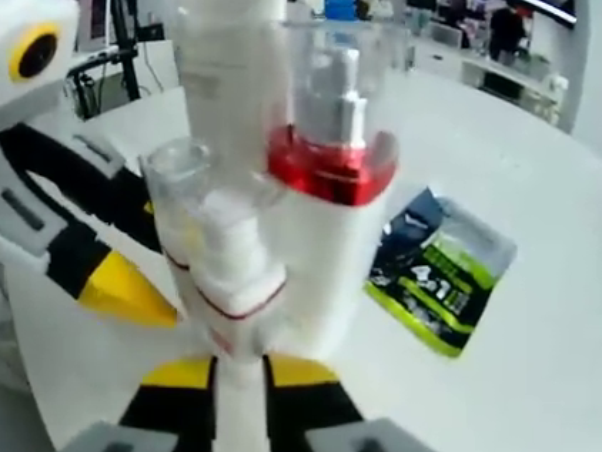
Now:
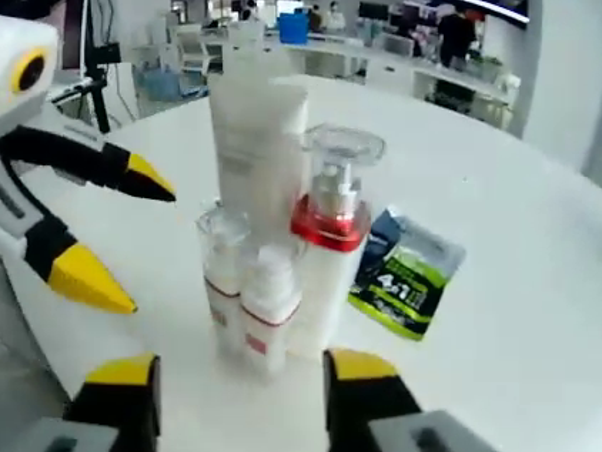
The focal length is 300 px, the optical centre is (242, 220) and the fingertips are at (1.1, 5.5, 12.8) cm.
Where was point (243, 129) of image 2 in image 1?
[208, 32]
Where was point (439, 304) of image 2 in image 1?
[484, 311]
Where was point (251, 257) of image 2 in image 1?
[193, 206]
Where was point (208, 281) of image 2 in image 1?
[165, 249]
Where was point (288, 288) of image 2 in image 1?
[258, 261]
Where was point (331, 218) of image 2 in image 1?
[331, 148]
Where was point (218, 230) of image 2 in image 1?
[163, 166]
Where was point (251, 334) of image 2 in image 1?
[214, 328]
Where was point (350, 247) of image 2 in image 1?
[362, 197]
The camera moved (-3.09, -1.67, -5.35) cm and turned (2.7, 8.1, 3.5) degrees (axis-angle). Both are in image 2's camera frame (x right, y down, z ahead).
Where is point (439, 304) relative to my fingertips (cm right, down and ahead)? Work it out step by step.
In image 1: (484, 311)
Lens distortion: too large to triangulate
Depth ≈ 23.3 cm
Right of the camera ≈ 18.8 cm
Down from the camera ≈ 8.0 cm
From the fingertips = (right, down, depth) − fingertips = (18.8, 8.0, 23.3) − (1.1, 5.5, 12.8) = (17.7, 2.5, 10.5) cm
Between the fingers? no
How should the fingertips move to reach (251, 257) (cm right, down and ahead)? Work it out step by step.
In image 1: (193, 206)
Lens distortion: small
Corrected for the turn = (193, 206) rotated by (-2.7, -8.1, -3.5) degrees = (148, 224)
Parallax in x = 148 − 251 = -103 px
Pixels from centre = 148 − 242 = -94 px
Depth = (focal length × move right − pixels from centre × move ahead) ÷ parallax = (300 × (-3.09) − (-94) × (-5.35)) ÷ (-103) = (-927 − 502.9) ÷ (-103) = -1429.9 ÷ (-103) = 13.9 cm
Right of the camera = (x − centre x) × depth ÷ focal length = (251 − 242) × 13.9 ÷ 300 = 0.4 cm
Down from the camera = (y − centre y) × depth ÷ focal length = (257 − 220) × 13.9 ÷ 300 = 1.7 cm
From the fingertips = (right, down, depth) − fingertips = (0.4, 1.7, 13.9) − (1.1, 5.5, 12.8) = (-0.7, -3.8, 1.1) cm
Between the fingers? no
